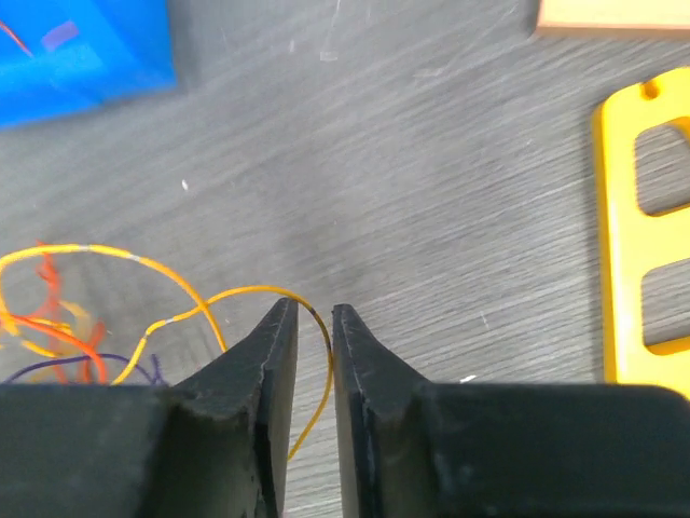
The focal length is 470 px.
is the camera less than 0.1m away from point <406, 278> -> Nope
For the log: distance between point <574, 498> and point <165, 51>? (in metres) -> 0.242m
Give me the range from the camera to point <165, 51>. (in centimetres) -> 21.8cm
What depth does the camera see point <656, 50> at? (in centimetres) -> 19.7cm
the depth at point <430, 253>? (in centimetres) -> 21.8cm
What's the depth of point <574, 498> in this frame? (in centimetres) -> 3.1cm
